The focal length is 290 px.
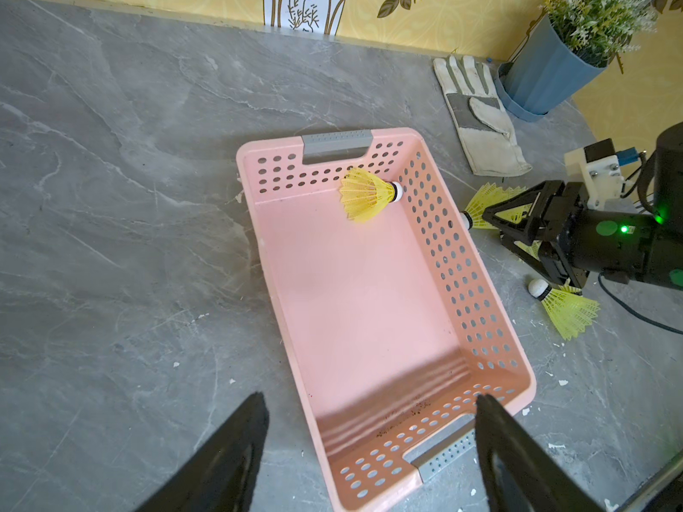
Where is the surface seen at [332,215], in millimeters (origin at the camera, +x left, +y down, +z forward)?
(10, -48, 358)

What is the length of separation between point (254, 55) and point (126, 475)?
467 mm

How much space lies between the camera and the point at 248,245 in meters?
0.323

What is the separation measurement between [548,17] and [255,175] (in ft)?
1.776

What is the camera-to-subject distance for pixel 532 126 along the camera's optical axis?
1.766 feet

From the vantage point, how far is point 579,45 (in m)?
0.418

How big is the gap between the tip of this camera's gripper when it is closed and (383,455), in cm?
19.9

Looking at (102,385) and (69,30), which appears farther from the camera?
(69,30)

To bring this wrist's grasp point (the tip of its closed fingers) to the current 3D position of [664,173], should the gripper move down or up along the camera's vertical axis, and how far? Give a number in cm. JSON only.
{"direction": "up", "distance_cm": 9.9}

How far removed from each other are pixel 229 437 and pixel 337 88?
0.459 m

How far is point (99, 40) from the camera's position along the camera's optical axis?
1.184 ft

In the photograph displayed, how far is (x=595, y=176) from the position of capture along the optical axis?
252 millimetres

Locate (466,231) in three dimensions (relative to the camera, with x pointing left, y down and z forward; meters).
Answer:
(-0.138, -0.025, 0.303)

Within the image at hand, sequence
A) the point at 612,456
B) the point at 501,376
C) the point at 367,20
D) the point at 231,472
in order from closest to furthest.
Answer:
the point at 231,472 → the point at 501,376 → the point at 612,456 → the point at 367,20

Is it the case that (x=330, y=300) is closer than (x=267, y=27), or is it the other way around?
(x=330, y=300)

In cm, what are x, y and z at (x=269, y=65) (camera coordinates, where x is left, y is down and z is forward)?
(10.2, -26.0, 41.8)

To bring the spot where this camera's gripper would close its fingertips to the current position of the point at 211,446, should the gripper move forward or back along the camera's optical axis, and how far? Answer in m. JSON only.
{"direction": "back", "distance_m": 0.020}

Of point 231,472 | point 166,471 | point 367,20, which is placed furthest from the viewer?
point 367,20

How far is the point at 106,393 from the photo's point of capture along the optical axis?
25.6 cm

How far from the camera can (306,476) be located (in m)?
0.268

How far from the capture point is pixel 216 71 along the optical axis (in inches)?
15.35

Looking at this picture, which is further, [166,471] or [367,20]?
[367,20]

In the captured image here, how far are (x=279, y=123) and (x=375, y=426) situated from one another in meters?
0.363

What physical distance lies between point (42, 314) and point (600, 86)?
102.7cm

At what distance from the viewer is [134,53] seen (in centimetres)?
36.7

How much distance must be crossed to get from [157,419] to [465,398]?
28.4 centimetres

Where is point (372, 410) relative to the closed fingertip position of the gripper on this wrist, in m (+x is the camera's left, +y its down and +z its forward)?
(-0.025, 0.102, 0.202)
